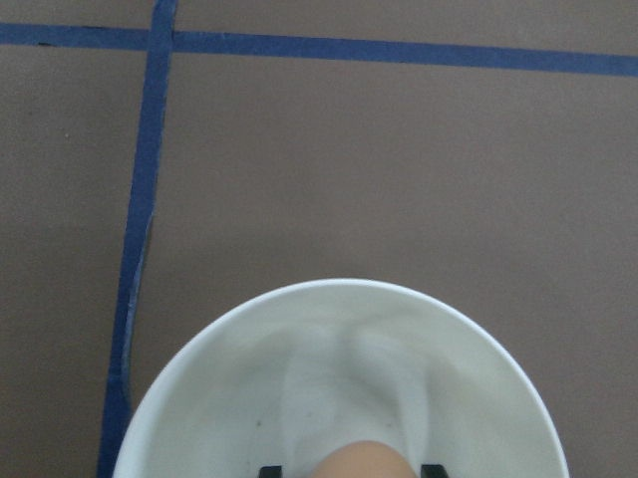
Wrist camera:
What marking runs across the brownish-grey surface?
crossing blue tape lines
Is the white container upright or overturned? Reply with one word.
upright
Is the spot at pixel (75, 429) out past 21 cm from the camera?
nope
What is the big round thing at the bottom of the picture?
a white bowl
At what distance from the camera does the point located at (365, 460) appear, in cm?
~16.1 cm
